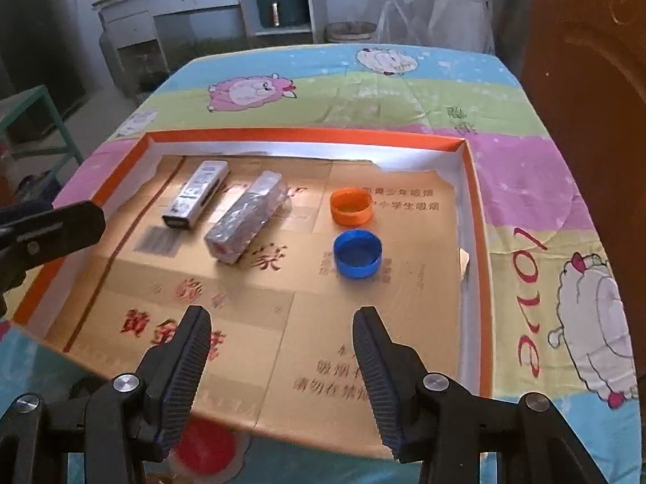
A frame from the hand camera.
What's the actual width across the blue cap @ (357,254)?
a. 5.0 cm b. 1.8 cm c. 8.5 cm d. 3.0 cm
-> d. 3.0 cm
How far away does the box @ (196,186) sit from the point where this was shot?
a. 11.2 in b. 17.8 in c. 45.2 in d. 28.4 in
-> a. 11.2 in
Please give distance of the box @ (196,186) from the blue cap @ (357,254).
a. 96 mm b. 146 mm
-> b. 146 mm
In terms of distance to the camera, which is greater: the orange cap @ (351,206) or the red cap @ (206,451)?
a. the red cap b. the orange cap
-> b. the orange cap
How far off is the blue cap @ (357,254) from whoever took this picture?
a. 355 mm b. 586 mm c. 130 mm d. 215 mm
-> d. 215 mm
